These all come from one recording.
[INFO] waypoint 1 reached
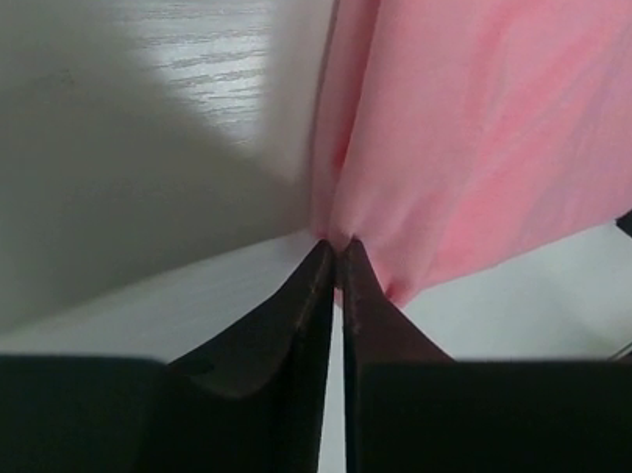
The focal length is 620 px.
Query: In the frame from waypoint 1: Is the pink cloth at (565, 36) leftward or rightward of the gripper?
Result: Right!
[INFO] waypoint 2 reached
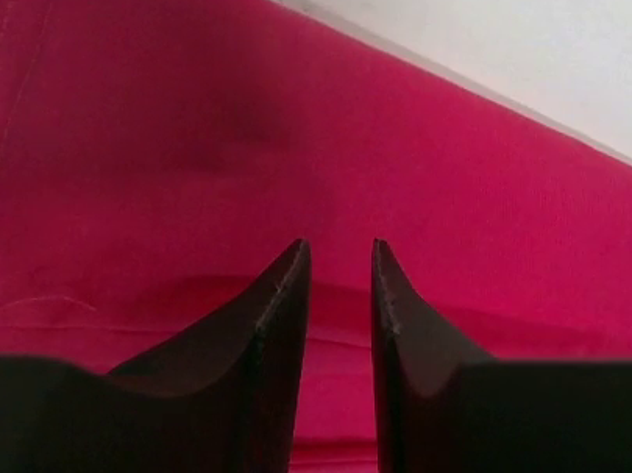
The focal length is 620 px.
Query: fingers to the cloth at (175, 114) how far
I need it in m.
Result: The fingertips are 0.051 m from the cloth at (175, 114).
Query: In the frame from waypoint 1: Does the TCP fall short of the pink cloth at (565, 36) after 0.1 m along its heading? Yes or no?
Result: no
